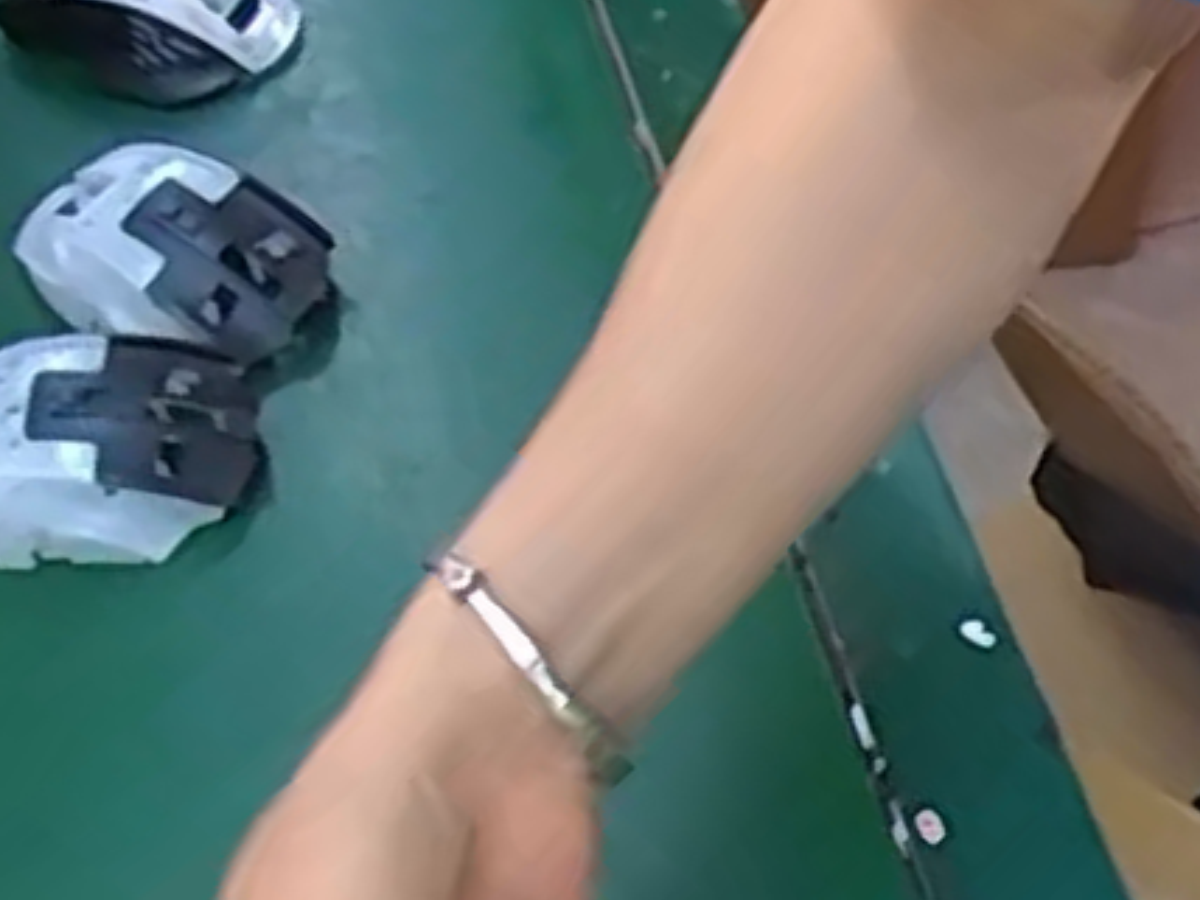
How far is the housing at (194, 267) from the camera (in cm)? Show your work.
Edges: (19, 225), (334, 292)
Real size ~ 10.7 cm
Apparent size = sqrt((334 - 19)**2 + (292 - 225)**2) = 322 px
Focal length ~ 1790 px
Distance from the camera = focal length * real size / apparent size = 1790 * 10.7 / 322 = 59.5 cm
